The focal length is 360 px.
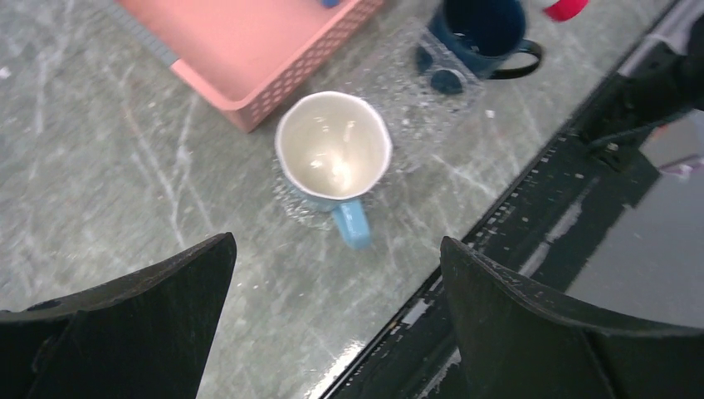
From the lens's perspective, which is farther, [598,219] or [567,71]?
[567,71]

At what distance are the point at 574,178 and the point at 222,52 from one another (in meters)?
0.424

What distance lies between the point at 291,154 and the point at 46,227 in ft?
0.808

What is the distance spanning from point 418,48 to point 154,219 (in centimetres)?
33.6

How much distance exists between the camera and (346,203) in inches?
10.44

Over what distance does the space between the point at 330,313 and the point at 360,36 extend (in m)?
0.306

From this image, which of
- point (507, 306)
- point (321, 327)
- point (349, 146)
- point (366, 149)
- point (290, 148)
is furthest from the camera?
point (321, 327)

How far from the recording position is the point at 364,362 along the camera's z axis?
0.349 metres

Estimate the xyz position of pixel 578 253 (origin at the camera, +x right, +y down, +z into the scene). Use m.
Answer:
(0.258, 0.059, 0.403)

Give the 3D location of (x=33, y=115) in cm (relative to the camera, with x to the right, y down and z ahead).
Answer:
(-30.2, -8.2, 33.8)

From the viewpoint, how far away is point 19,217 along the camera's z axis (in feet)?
1.054

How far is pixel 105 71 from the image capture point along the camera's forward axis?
35.5cm

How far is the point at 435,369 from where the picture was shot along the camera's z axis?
1.172 ft

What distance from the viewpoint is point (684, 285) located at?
422mm

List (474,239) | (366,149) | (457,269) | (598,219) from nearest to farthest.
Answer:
(457,269) < (366,149) < (474,239) < (598,219)

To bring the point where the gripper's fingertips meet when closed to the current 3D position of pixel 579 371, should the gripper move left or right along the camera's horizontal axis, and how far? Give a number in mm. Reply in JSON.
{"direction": "right", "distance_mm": 44}

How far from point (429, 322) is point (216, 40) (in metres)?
0.370

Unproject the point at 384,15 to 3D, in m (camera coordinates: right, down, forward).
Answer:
(0.040, -0.219, 0.419)

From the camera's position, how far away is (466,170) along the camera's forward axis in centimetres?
40.3

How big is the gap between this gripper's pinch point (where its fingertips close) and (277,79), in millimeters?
206

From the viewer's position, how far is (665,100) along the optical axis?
15.46 inches

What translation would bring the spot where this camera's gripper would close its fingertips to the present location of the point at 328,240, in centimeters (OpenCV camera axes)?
(-1.7, 2.2, 21.5)

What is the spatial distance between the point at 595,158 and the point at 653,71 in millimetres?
113

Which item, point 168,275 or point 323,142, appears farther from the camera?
point 323,142

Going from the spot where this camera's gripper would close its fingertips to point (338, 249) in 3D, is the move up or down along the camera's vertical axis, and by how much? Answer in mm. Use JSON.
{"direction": "down", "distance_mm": 31}

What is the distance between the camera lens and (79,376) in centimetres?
6.6

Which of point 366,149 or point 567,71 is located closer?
point 366,149
